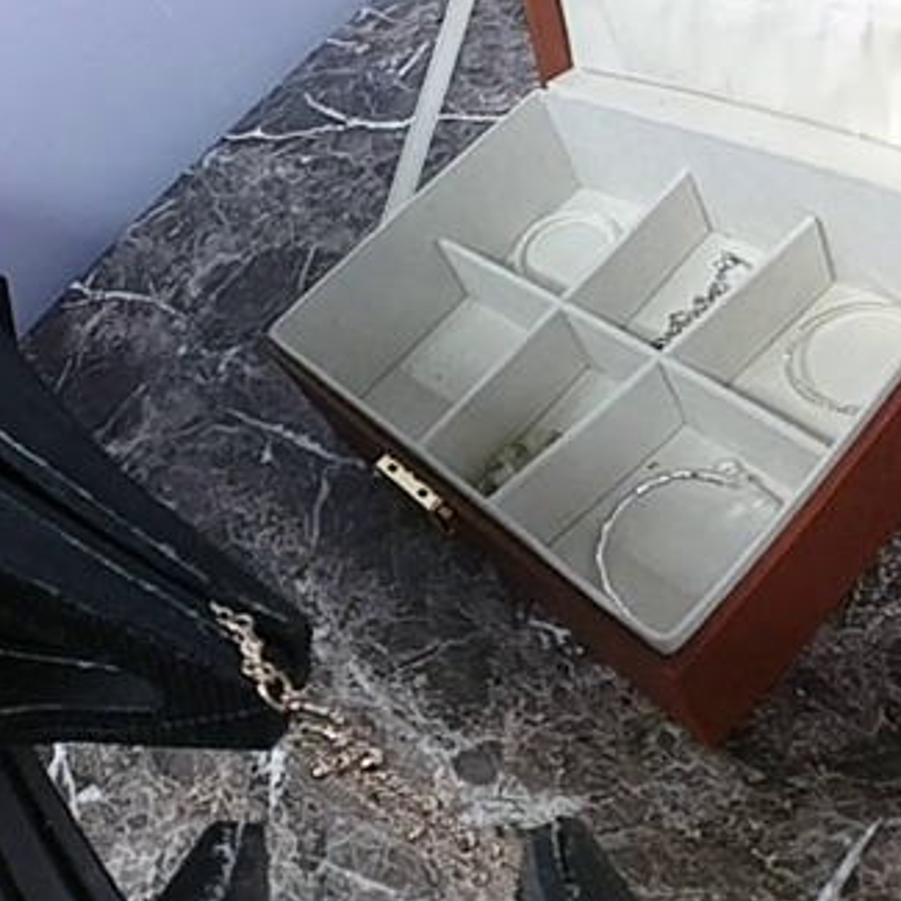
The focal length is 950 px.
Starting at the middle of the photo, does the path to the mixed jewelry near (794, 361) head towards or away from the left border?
Away from
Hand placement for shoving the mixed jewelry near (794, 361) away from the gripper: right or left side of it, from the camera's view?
Left
